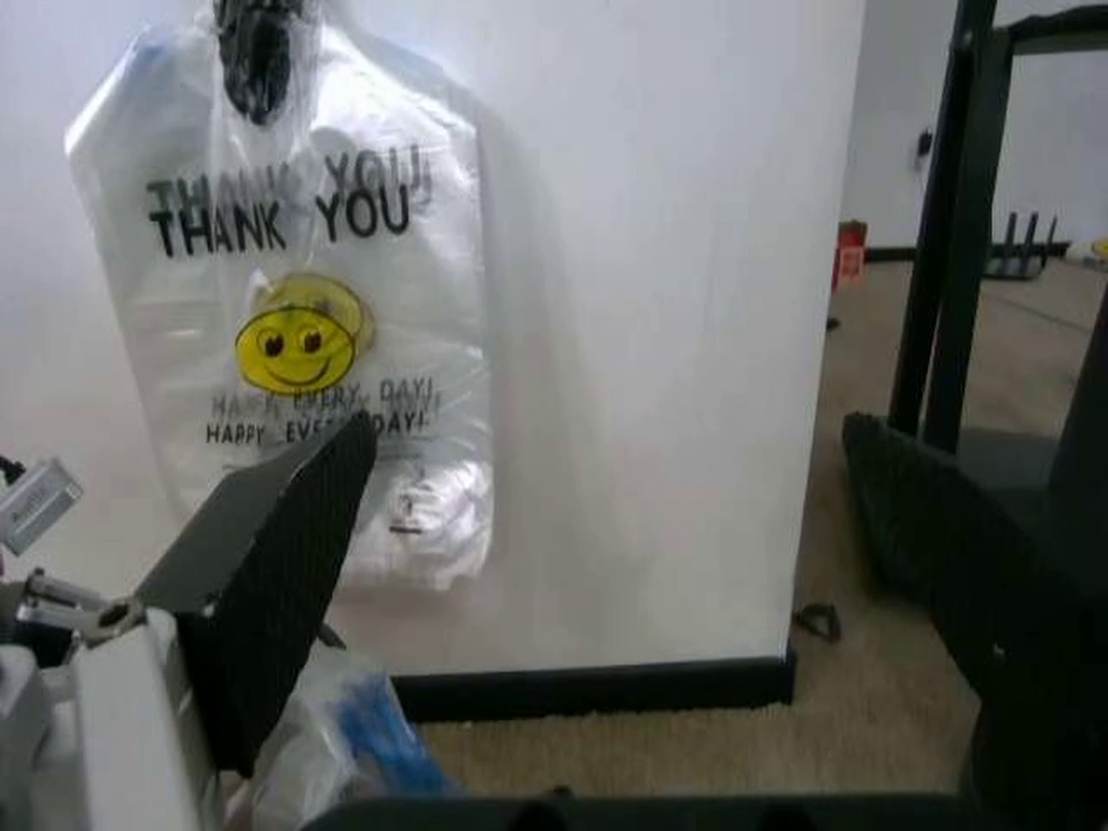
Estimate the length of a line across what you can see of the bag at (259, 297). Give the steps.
True size ~ 32.8 cm
Edges: (114, 305), (482, 286)
Size in the image = sqrt((482 - 114)**2 + (305 - 286)**2) = 368 px
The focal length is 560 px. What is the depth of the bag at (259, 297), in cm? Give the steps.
Depth = focal length * true size / size in the image = 560 * 32.8 / 368 = 49.9 cm
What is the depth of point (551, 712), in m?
0.666
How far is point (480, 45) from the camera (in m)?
0.473
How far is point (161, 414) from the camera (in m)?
0.519
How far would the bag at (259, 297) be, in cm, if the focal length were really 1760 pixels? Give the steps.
Depth = focal length * true size / size in the image = 1760 * 32.8 / 368 = 156.9 cm
